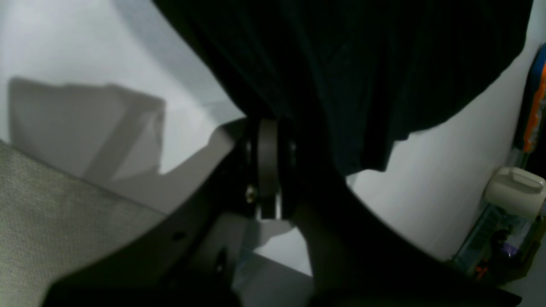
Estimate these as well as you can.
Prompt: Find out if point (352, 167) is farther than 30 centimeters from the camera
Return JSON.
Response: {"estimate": false}

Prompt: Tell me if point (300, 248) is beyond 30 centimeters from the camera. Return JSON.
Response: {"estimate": false}

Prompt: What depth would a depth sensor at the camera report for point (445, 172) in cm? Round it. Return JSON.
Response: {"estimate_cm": 30}

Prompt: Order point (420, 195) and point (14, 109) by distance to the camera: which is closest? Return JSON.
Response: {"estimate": "point (14, 109)"}

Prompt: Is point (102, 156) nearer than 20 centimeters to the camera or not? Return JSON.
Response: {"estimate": true}

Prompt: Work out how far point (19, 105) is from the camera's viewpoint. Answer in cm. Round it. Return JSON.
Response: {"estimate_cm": 8}

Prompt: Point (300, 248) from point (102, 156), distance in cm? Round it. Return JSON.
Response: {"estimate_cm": 15}

